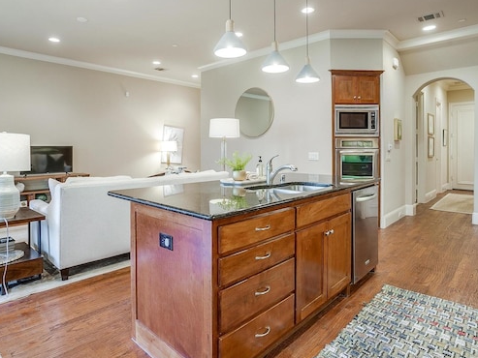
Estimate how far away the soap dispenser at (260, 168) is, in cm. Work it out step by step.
Edges: (260, 155), (260, 178)
Real size ≈ 21.9 cm
Size in pixels = 178 - 155 = 23 px
Focal length ≈ 310 px
Depth = focal length · real size / size in pixels = 310 · 21.9 / 23 = 295.2 cm
